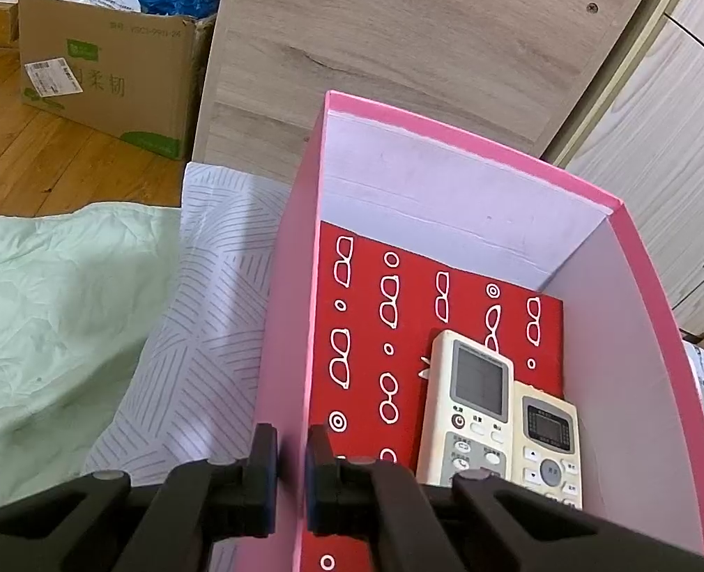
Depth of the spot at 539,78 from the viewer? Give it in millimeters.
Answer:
The z-distance from the camera to the spot at 539,78 is 572 mm.
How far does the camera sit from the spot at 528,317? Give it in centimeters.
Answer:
The distance between the lens and the spot at 528,317 is 33 cm.
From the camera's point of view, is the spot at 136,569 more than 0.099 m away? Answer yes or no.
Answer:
no
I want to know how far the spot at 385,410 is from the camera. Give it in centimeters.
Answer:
Measured from the camera, the spot at 385,410 is 26 cm away.
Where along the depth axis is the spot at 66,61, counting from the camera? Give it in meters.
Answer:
The spot at 66,61 sits 0.69 m from the camera.
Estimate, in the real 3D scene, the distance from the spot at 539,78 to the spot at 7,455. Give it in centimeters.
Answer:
Straight-line distance, the spot at 539,78 to the spot at 7,455: 76 cm.
